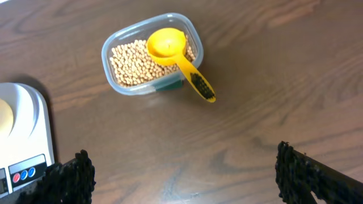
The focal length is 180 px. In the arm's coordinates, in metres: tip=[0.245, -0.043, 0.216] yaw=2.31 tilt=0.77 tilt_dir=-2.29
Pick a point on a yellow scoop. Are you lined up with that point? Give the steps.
Yellow scoop: pixel (181, 62)
Going straight down, the gripper lands at: (193, 166)
Gap right in the picture ~ -0.013 m
Gap up in the picture ~ 0.149 m
Picture right, in the arm's axes = (cos(yaw), sin(yaw)) = (cos(2.31), sin(2.31)) = (-0.674, 0.739)
Picture up, in the arm's axes = (-sin(yaw), cos(yaw)) = (-0.739, -0.674)
Move = gap right * picture right + gap up * picture up = -0.013 * (-0.674, 0.739) + 0.149 * (-0.739, -0.674) = (-0.101, -0.110) m
Goal = tip + move = (0.245, -0.043) + (-0.101, -0.110) = (0.144, -0.153) m
Length of the move = sqrt((-0.101)**2 + (-0.110)**2) = 0.149 m
Lined up (within 0.02 m)? 0.149 >= 0.02, so no
